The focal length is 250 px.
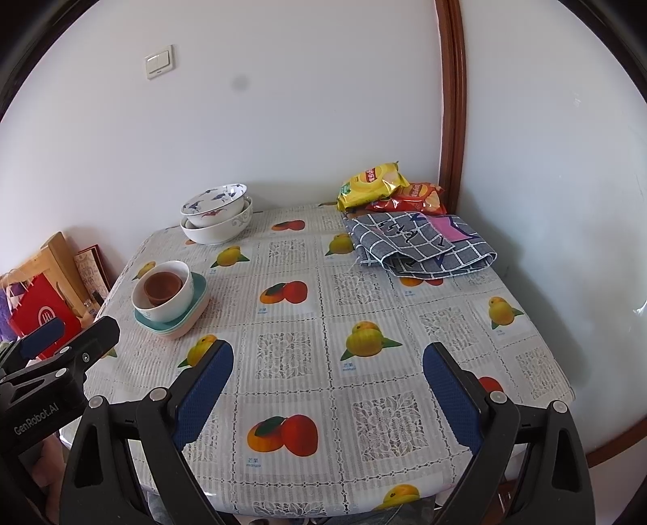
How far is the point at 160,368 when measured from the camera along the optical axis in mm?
308

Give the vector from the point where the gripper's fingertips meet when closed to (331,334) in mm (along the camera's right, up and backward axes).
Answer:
(3, -50, -229)

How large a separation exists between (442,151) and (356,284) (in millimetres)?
556

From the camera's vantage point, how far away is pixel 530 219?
0.42m

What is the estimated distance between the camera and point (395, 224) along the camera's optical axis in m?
0.50

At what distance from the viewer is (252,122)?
1.824ft

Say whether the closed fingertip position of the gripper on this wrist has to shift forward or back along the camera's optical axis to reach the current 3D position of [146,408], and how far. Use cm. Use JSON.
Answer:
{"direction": "back", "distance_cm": 7.1}

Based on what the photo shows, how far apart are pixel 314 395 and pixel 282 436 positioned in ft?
0.22

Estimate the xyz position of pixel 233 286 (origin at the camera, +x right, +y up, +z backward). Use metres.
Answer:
(-0.181, -0.020, -0.450)

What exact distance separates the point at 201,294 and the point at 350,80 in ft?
2.08

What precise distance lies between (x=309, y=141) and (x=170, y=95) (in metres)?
0.44

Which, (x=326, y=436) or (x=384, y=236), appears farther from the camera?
(x=384, y=236)

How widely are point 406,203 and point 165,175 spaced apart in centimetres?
69.2

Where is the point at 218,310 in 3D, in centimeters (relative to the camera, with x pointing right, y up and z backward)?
(-19.3, -6.1, -40.6)

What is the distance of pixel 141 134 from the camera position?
0.49 m

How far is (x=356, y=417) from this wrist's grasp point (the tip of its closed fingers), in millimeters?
188

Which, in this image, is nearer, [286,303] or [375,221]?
[286,303]

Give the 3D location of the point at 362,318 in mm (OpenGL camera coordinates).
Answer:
(53, -67, -377)

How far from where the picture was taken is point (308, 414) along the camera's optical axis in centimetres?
26.6

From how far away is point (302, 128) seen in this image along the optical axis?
0.59 metres

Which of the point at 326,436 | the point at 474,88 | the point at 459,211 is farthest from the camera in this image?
the point at 459,211

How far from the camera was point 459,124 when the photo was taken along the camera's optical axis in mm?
559

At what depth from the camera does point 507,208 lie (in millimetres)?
491

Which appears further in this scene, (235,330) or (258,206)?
(258,206)

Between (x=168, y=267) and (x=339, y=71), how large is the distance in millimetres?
629

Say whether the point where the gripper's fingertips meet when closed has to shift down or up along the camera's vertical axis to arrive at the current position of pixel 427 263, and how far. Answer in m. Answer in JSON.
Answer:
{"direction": "up", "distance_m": 0.059}

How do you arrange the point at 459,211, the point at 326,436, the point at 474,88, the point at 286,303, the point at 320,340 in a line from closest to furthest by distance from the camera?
the point at 326,436 < the point at 320,340 < the point at 286,303 < the point at 474,88 < the point at 459,211
